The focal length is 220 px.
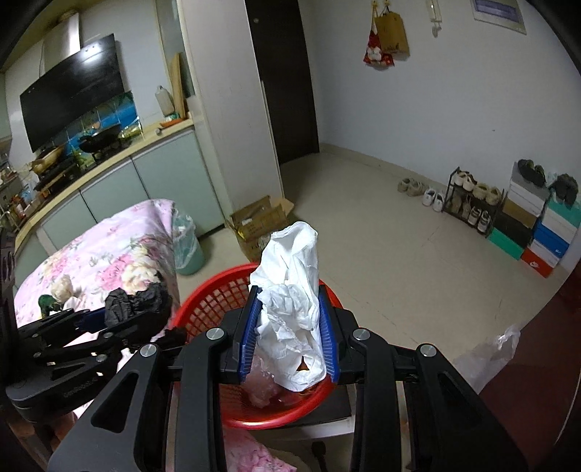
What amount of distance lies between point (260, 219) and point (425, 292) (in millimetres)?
892

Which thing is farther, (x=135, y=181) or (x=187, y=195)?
(x=187, y=195)

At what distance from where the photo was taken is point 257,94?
0.895 meters

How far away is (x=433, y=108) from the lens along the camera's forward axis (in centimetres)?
114.3

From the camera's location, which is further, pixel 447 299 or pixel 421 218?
pixel 421 218

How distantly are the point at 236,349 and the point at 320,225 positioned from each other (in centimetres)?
133.4

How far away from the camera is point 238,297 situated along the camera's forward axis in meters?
0.306

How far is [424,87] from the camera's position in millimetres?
1094

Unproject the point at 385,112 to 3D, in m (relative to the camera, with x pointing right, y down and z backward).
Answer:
(0.800, -1.036, -1.503)

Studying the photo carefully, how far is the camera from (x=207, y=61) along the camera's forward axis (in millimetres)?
680

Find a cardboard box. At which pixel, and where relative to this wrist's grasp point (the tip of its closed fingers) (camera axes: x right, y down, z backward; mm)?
(258, 222), offset (-152, -119, -985)

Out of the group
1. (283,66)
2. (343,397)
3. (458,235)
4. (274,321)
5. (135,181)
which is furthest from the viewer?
(283,66)

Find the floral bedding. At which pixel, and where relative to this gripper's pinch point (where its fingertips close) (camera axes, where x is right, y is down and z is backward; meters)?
(120, 251), offset (-0.324, -0.012, -0.211)

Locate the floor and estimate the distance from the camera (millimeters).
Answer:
[381,232], 1247 millimeters

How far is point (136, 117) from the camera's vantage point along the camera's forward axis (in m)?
1.167

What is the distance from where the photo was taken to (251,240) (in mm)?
1114

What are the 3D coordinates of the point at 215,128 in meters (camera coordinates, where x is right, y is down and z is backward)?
(-0.329, -0.493, -0.880)

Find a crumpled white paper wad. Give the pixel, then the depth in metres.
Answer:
(294, 301), 0.107 metres

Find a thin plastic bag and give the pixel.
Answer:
(487, 352)

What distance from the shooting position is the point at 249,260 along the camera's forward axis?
1218mm

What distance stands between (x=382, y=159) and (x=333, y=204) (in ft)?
2.558

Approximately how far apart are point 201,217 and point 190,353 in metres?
1.397
